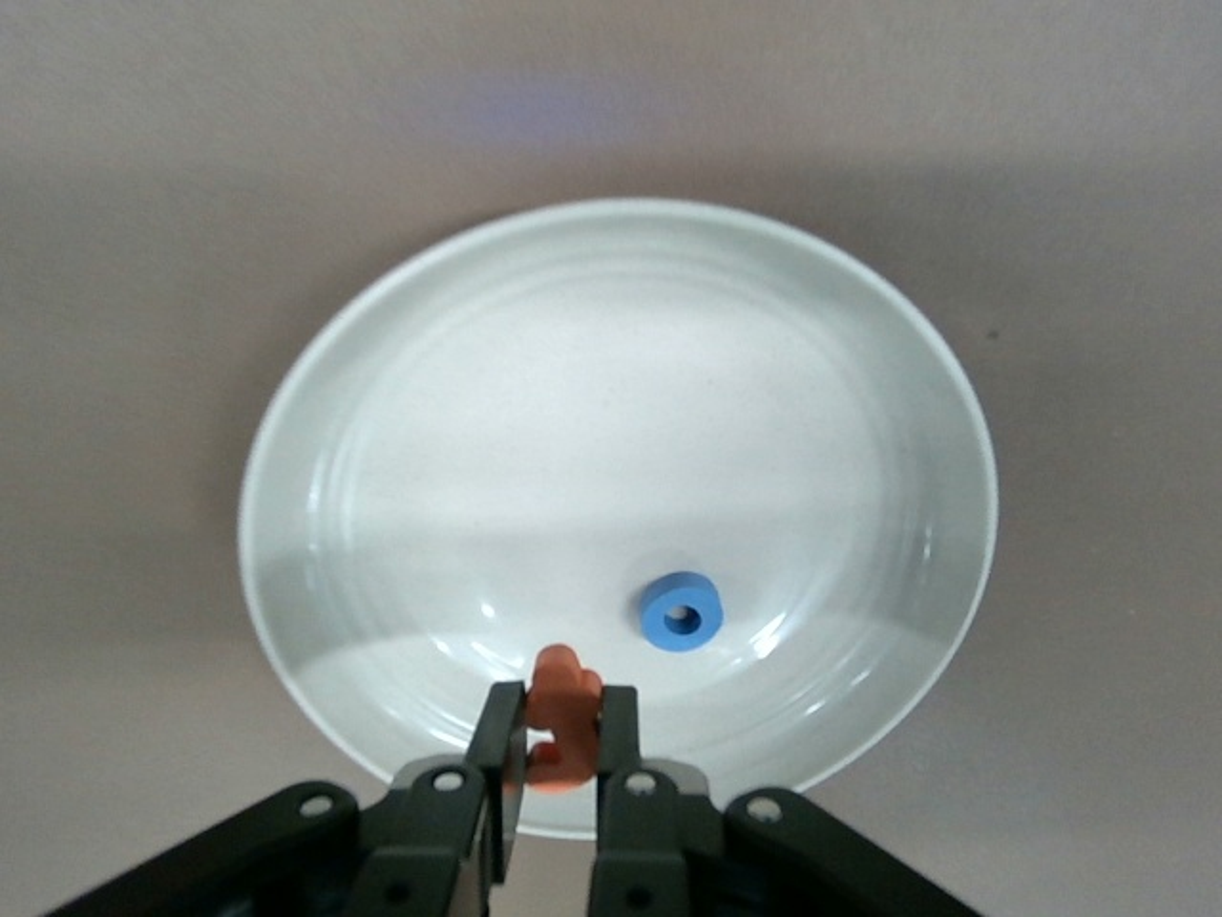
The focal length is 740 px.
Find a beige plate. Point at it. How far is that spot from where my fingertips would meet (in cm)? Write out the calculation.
Where the fingertips would meet: at (567, 730), depth: about 16.4 cm
Beige plate: at (380, 497), depth: about 20.3 cm
Forward = object depth - fingertip depth = 20.3 - 16.4 = 3.9 cm
Right of the fingertips: about -5.4 cm
Down from the fingertips: about -5.0 cm
Total distance = sqrt(forward^2 + right^2 + down^2) = sqrt(3.9^2 + (-5.4)^2 + (-5.0)^2) = 8.3 cm
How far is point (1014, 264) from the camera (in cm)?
19.2
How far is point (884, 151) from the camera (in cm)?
17.7
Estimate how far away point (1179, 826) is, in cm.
29.6
